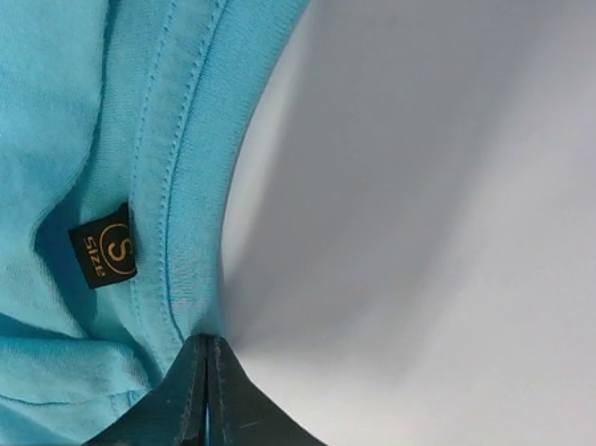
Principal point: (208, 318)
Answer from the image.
Where would the black size label be in the camera's coordinate system (x right, y down, z forward)? Give x, y, z in centimeters. -3.5, -0.9, 12.5
